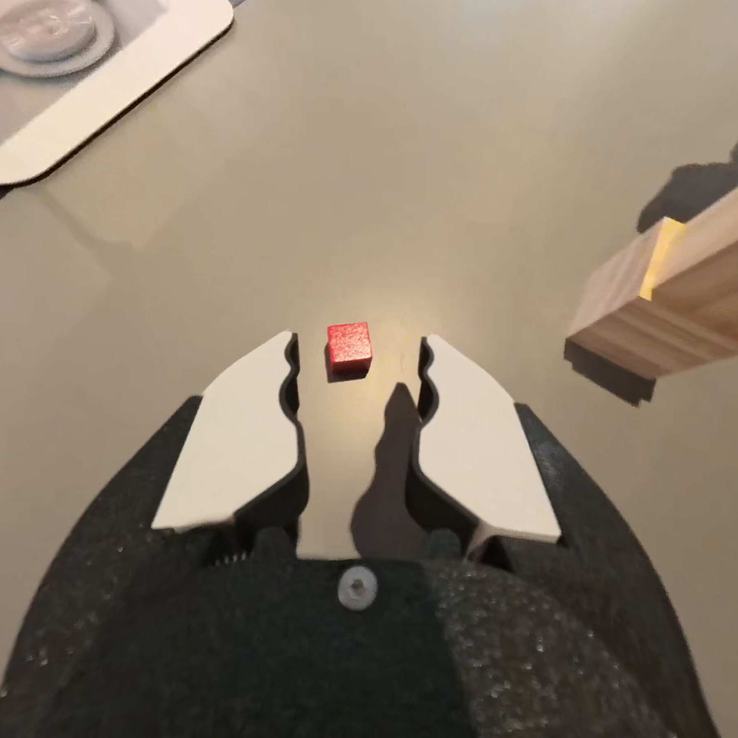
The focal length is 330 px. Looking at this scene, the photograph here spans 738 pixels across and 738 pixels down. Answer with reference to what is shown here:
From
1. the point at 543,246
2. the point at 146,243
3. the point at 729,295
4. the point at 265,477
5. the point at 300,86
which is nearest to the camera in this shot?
the point at 265,477

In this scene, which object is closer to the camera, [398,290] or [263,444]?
[263,444]

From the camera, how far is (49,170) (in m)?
0.200

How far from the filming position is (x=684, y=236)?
0.149 meters

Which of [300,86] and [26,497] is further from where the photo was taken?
[300,86]

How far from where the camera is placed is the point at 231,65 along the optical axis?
23.8 centimetres

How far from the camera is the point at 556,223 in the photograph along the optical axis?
0.218 m

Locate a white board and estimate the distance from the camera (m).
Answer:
(109,78), 0.220 m

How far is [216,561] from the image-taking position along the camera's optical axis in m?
0.059

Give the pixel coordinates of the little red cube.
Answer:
(348, 346)

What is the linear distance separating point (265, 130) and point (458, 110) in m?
0.141

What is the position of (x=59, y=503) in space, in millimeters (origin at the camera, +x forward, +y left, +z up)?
(150, 144, -62)

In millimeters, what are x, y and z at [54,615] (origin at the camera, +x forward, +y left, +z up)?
(49, 47, -36)

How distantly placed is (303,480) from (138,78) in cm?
30.9

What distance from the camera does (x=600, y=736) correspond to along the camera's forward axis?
1.55 inches

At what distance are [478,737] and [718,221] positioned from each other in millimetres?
186

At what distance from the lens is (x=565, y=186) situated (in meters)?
0.228

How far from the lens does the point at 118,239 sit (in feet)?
0.626

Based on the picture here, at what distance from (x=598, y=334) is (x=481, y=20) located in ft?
0.958
